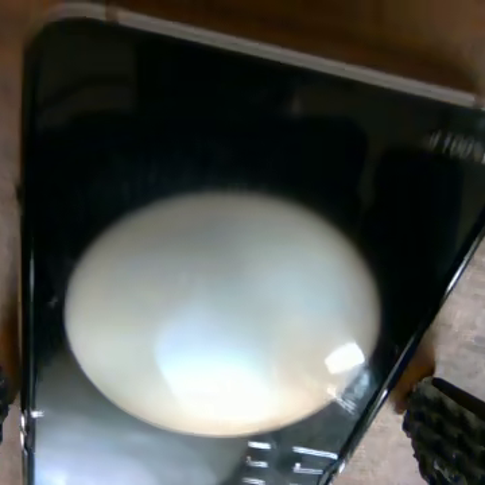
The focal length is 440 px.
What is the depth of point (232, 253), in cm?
7.3
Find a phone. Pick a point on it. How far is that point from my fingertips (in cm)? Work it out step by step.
Where the fingertips would meet: pixel (212, 398), depth: about 9.5 cm
Phone: pixel (175, 108), depth: about 6.4 cm
Ahead = object depth - fingertip depth = 6.4 - 9.5 = -3.1 cm
Right of the fingertips: about -0.5 cm
Down from the fingertips: about -5.4 cm
Straight-line distance = sqrt(ahead^2 + right^2 + down^2) = sqrt((-3.1)^2 + (-0.5)^2 + (-5.4)^2) = 6.2 cm
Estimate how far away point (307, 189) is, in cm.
7.0
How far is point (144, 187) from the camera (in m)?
0.070
